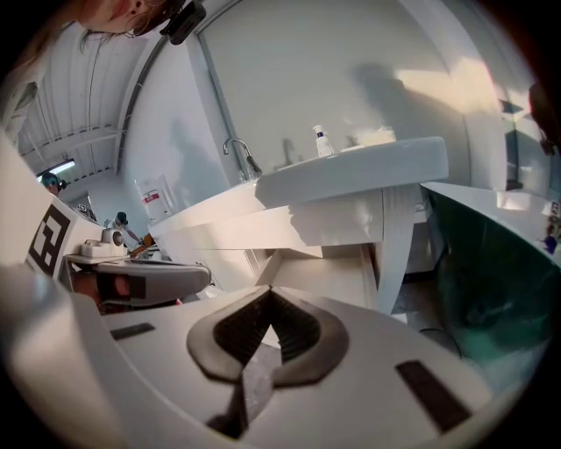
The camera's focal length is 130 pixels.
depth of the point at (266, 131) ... 72.0 centimeters
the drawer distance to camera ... 33.5 centimeters
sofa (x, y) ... not in the image
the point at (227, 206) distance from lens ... 22.5 centimeters
